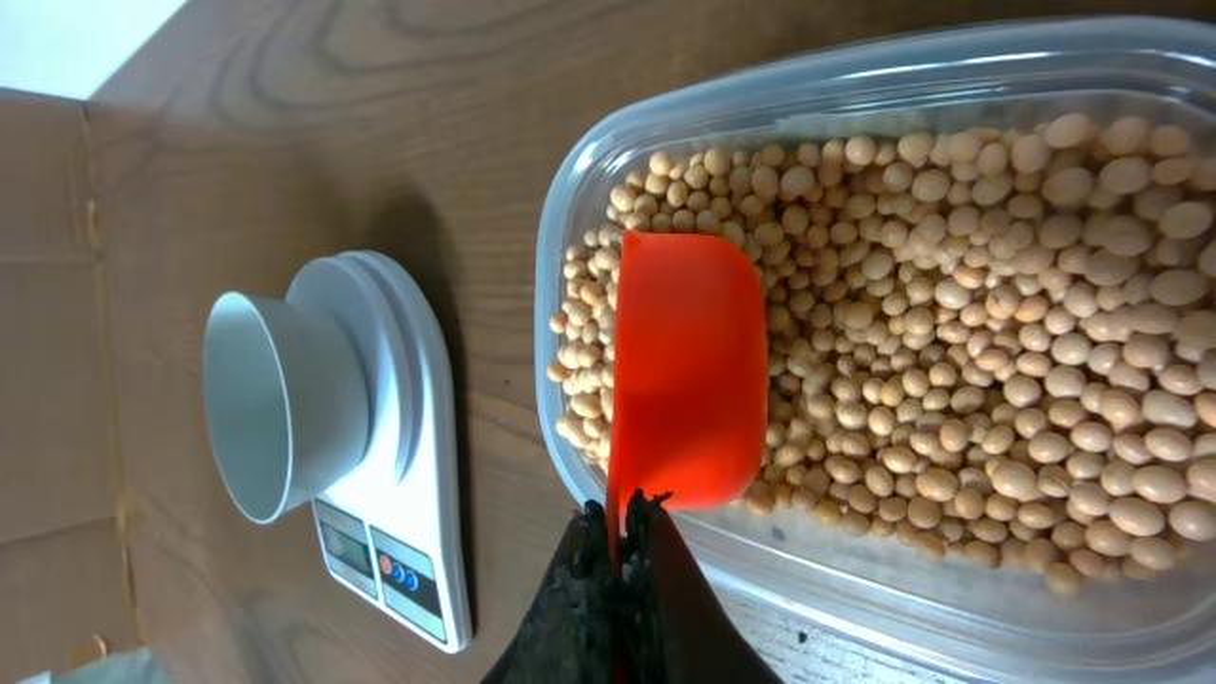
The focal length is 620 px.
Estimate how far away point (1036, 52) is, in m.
0.104
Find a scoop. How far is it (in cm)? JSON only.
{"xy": [690, 390], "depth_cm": 11.6}
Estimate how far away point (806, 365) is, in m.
0.149
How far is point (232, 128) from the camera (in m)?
0.507
